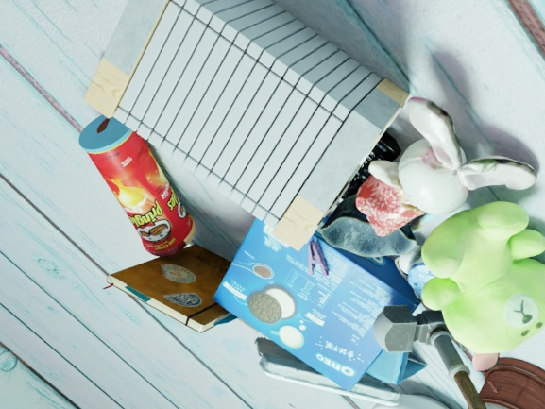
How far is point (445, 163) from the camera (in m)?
0.842
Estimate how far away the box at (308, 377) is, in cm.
130.8
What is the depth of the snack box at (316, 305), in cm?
116.7
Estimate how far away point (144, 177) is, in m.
1.212
